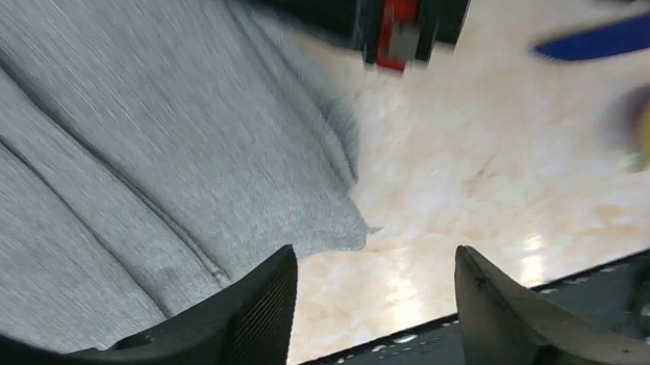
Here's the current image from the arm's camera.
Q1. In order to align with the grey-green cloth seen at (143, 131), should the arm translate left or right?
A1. left

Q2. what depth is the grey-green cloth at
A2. 18.1 cm

